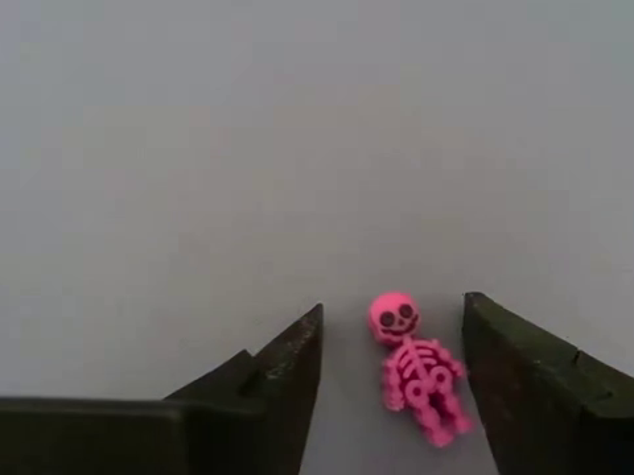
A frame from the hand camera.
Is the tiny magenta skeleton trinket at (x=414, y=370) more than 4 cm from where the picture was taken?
yep
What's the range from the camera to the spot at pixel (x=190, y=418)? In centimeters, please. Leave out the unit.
3.8
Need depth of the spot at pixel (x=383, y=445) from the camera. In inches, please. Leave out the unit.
3.7
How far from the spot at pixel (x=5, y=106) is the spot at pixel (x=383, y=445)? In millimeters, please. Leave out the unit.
137
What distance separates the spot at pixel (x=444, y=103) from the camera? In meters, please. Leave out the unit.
0.119
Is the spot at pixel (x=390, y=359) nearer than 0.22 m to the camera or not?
yep
